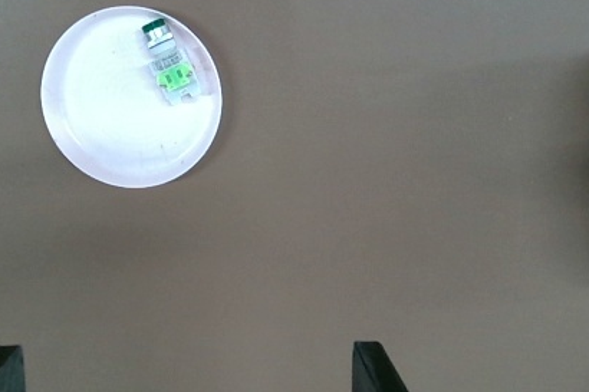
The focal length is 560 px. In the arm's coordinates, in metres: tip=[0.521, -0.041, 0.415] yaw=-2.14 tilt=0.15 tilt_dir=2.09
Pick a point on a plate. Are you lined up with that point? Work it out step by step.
Plate: pixel (112, 124)
Where the gripper would land: (245, 115)
Gap right in the picture ≈ -0.140 m
Gap up in the picture ≈ -0.008 m
Picture right, in the arm's axes = (cos(yaw), sin(yaw)) = (cos(-2.14), sin(-2.14)) = (-0.539, -0.842)
Picture up, in the arm's axes = (-sin(yaw), cos(yaw)) = (0.842, -0.539)
Move = gap right × picture right + gap up × picture up = -0.140 × (-0.539, -0.842) + (-0.008) × (0.842, -0.539) = (0.069, 0.122) m
New position = tip + move = (0.521, -0.041) + (0.069, 0.122) = (0.590, 0.081) m
Length of the move = √(0.069² + 0.122²) = 0.140 m
Lined up (within 0.02 m)? 0.140 ≥ 0.02, so no
